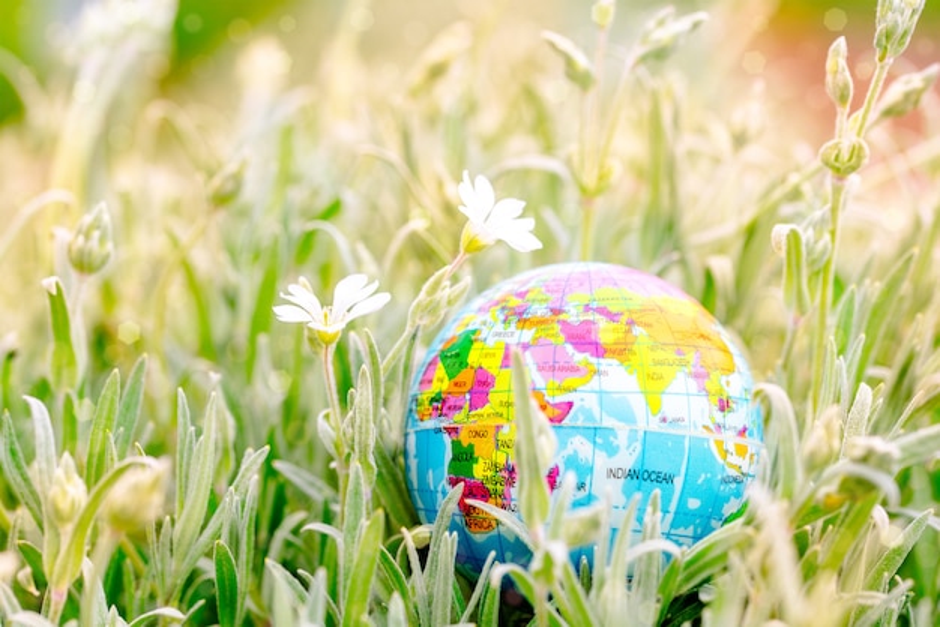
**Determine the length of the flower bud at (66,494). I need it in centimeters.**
1.2 cm

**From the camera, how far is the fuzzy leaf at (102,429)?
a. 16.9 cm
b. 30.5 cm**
b.

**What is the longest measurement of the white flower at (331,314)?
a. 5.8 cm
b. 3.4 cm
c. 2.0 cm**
c.

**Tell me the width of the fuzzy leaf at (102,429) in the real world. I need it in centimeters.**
0.4 cm

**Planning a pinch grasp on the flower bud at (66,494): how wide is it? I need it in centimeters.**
0.6 cm

